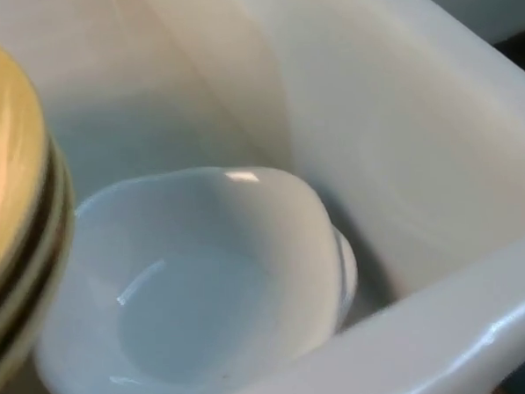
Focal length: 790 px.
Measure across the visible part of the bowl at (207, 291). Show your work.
True size ≈ 13.3 cm
Edge pixels: (37, 365), (322, 205)
Apparent size = √((322 − 37)² + (365 − 205)²) = 327 px
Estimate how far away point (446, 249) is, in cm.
30.4
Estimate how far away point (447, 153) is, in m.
0.278
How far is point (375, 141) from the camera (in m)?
0.324
